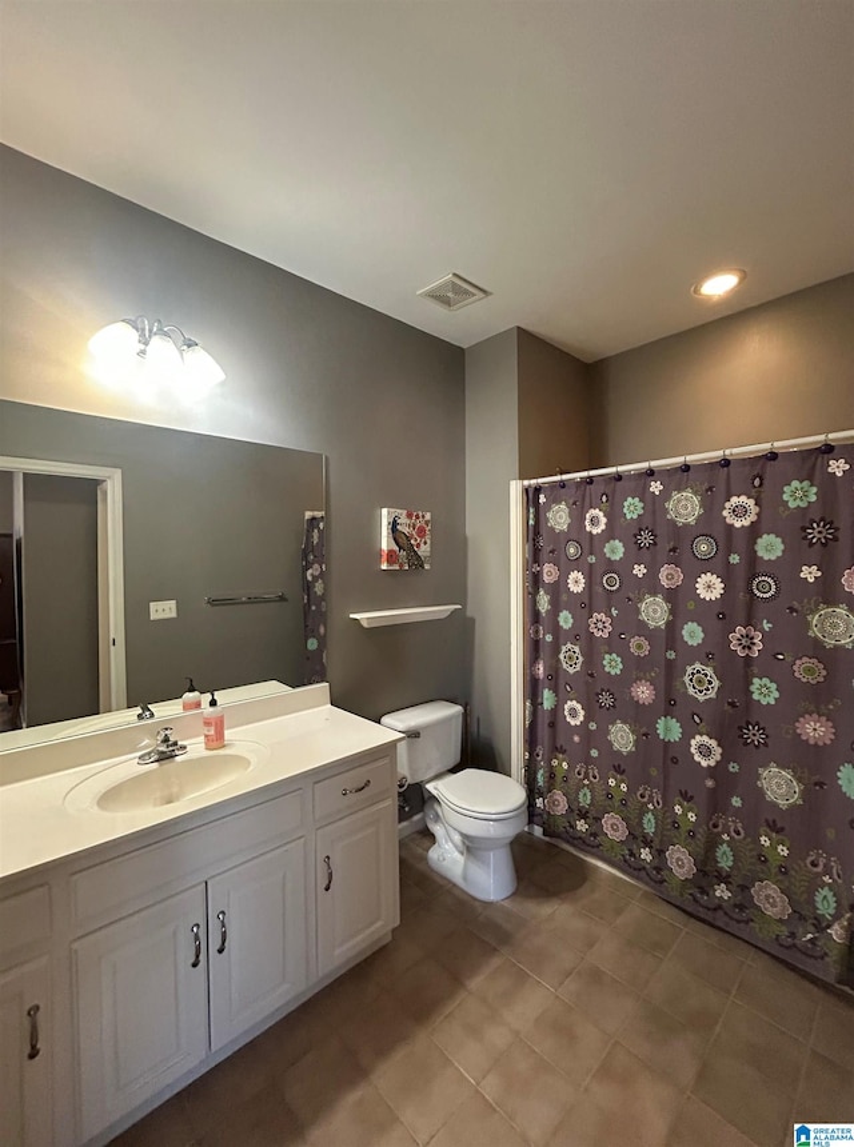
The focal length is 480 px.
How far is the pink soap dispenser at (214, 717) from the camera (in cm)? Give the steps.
Opposite edges: (212, 692), (214, 750)
True size ≈ 19.2 cm
Size in the image = √((214 - 212)² + (750 - 692)²) = 58 px
Depth = focal length × true size / size in the image = 480 × 19.2 / 58 = 158.9 cm
